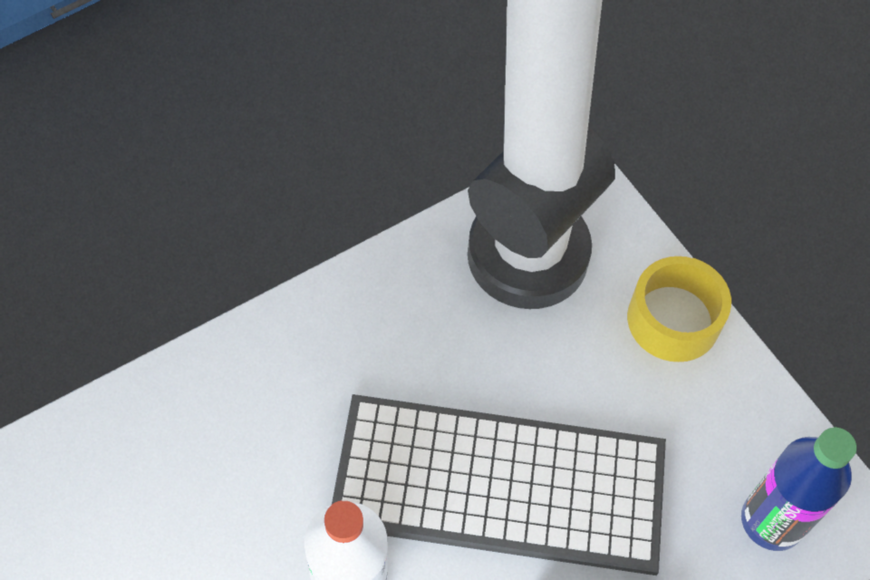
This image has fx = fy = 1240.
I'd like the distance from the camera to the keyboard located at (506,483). 44.8 inches
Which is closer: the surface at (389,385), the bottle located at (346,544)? the bottle located at (346,544)
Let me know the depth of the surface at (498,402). 47.1 inches
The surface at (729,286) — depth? 79.8 inches
